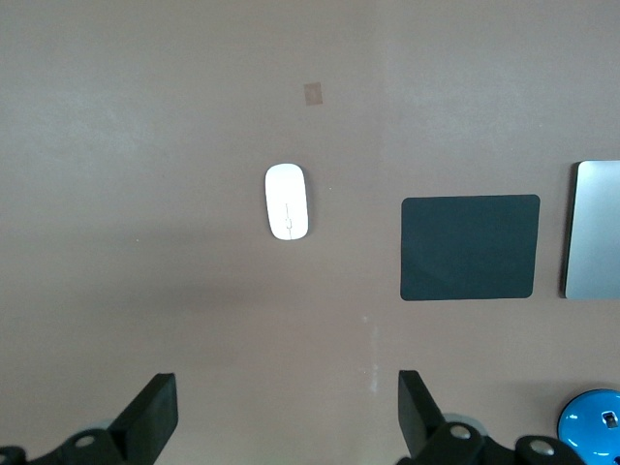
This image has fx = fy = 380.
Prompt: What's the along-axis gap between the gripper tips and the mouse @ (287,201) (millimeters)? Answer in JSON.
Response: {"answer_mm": 394}

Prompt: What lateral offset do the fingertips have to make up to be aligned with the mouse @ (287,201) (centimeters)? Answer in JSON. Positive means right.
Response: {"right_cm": -2.8}

